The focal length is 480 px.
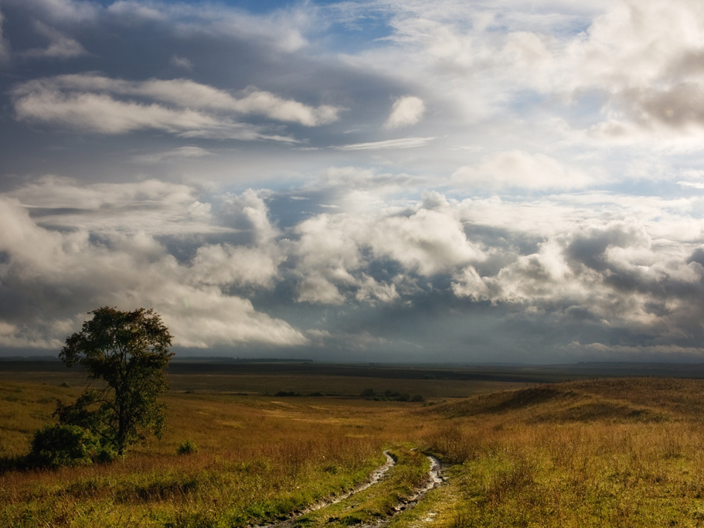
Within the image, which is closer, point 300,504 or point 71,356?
point 300,504

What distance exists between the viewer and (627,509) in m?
13.4

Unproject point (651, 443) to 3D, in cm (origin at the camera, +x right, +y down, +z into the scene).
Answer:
(1439, 863, 2268)

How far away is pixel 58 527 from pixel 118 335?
2060 cm

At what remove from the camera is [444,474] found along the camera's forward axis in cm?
2231

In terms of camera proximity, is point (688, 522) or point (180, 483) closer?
point (688, 522)

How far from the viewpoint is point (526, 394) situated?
199 ft

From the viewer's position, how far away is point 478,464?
22.8 meters

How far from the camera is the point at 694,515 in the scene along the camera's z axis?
41.3 feet

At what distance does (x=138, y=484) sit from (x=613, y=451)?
20.8 metres

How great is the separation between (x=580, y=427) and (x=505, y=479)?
18425 mm

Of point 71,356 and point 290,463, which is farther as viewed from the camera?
point 71,356

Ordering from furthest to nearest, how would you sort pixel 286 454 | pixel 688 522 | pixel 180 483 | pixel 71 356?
pixel 71 356 → pixel 286 454 → pixel 180 483 → pixel 688 522

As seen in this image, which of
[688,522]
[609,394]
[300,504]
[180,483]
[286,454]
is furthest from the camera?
[609,394]

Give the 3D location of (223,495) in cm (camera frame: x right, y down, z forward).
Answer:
(-440, 798, 1655)

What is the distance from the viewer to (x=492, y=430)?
38655mm

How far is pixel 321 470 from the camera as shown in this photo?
70.2 feet

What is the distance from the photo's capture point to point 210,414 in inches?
2346

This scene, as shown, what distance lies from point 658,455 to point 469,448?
32.4 feet

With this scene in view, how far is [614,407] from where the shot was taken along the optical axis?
41644 millimetres

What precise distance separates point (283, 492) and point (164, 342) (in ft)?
64.8

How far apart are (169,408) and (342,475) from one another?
143 feet

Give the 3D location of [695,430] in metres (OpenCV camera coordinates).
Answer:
(18.86, 9.16, 25.80)
